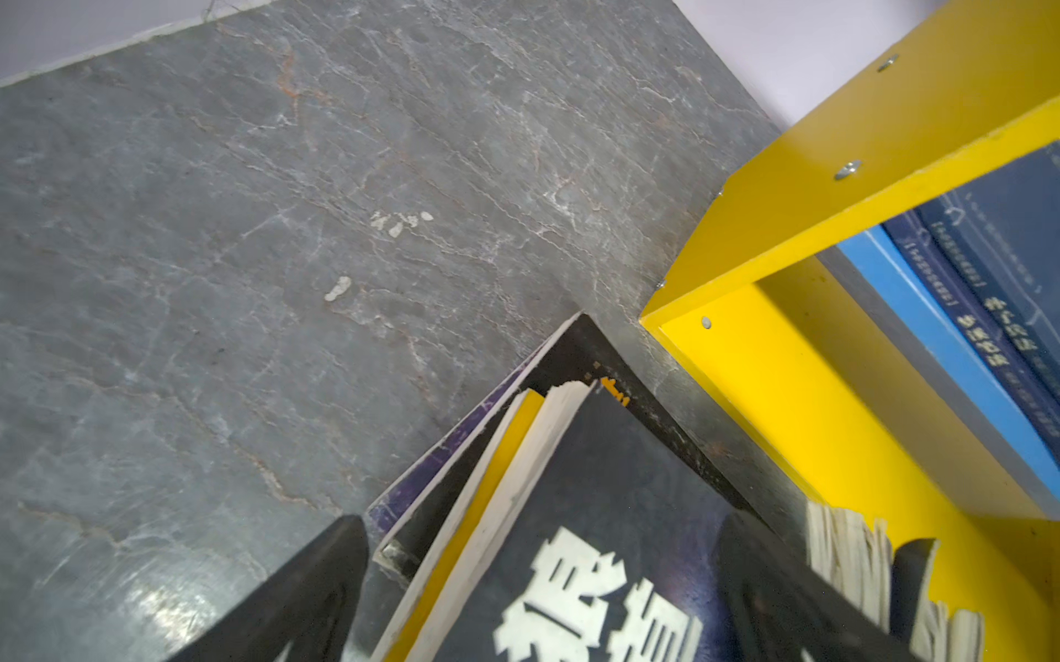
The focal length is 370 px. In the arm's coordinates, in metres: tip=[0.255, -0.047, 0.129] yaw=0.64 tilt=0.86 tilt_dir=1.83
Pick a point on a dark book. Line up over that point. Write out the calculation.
Dark book: at (907, 230)
Spot straight below the gripper: (462, 507)
Gap right in the image ~ 0.154 m
Gap up in the image ~ 0.102 m
Image right, in the arm's axes = (cos(yaw), sin(yaw)) = (cos(0.64), sin(0.64)) = (0.802, 0.597)
Image up, in the arm's axes = (-sin(yaw), cos(yaw)) = (-0.597, 0.802)
Move = gap right * image right + gap up * image up = 0.154 * (0.802, 0.597) + 0.102 * (-0.597, 0.802) = (0.063, 0.174) m
Goal = tip + move = (0.255, -0.047) + (0.063, 0.174) = (0.318, 0.127) m
Distance to move = sqrt(0.063**2 + 0.174**2) = 0.185 m
Lined up to begin with (within 0.02 m)? 0.185 >= 0.02, so no
